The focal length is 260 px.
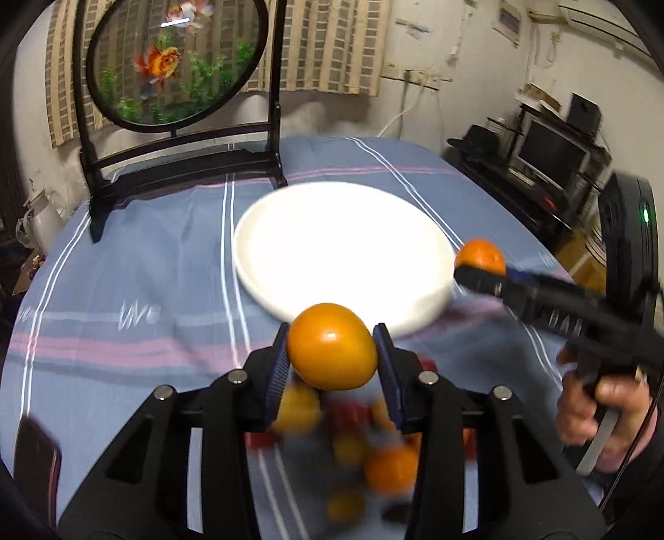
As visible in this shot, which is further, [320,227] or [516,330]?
[320,227]

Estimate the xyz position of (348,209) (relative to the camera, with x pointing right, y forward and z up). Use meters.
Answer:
(0.023, 0.362, 0.077)

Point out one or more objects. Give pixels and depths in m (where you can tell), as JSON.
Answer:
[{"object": "smooth orange persimmon", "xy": [332, 351], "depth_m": 0.106}, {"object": "goldfish screen", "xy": [174, 67]}, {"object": "white plate", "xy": [265, 249], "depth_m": 0.291}]

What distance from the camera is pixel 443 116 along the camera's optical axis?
1.10 meters

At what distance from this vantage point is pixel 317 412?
0.16 m

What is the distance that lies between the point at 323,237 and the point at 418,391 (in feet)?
0.87

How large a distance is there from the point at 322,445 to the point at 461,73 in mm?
1540

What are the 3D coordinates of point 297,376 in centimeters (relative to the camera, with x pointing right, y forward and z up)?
(-2.6, 18.0, -8.6)

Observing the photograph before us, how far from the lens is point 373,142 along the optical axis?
59.9cm

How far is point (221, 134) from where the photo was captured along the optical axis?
1.149 ft

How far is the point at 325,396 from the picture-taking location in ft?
0.60

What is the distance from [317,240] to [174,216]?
0.22 meters

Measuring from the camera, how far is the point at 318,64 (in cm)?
75.7

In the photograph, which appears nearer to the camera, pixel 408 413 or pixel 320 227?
pixel 408 413

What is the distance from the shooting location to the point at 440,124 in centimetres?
112.8

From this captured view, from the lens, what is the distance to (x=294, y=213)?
33.9 cm

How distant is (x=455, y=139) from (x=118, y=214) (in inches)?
56.55

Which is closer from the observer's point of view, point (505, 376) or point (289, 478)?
point (289, 478)
